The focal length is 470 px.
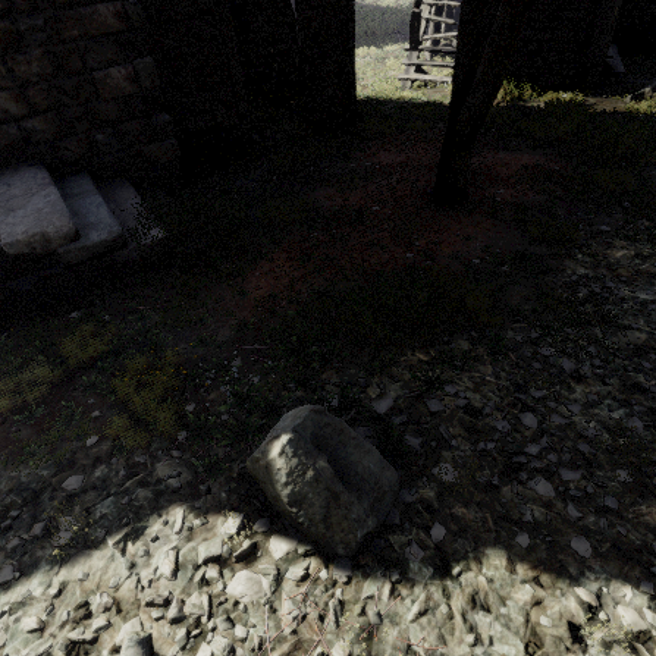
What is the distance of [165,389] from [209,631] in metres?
2.41

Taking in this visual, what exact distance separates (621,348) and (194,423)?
440cm

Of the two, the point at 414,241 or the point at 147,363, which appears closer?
the point at 147,363

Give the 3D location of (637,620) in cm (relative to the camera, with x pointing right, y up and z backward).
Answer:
(194, -183, -299)

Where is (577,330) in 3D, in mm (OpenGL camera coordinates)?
(2717, -27, -5116)

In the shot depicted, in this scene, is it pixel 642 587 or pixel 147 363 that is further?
pixel 147 363

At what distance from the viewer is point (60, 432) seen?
4521mm

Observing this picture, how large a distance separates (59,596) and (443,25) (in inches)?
849

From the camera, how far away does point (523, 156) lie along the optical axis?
9.11 m

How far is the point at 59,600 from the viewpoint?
11.0 ft

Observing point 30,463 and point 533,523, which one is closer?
point 533,523

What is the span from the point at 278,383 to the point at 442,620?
2.53 meters

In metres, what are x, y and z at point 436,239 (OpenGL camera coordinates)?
(1.58, 1.29, -6.83)

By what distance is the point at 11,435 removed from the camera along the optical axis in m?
4.60

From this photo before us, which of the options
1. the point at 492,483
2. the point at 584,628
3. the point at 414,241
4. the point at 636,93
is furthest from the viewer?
the point at 636,93

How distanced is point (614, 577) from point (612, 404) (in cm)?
166

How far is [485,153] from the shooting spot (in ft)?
30.7

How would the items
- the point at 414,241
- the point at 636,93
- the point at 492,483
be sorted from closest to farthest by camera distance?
the point at 492,483 → the point at 414,241 → the point at 636,93

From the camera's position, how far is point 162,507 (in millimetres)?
3859

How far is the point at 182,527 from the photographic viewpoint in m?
3.66

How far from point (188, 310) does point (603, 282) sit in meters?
5.20

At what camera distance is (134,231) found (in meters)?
6.54

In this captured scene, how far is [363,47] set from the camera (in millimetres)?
18881
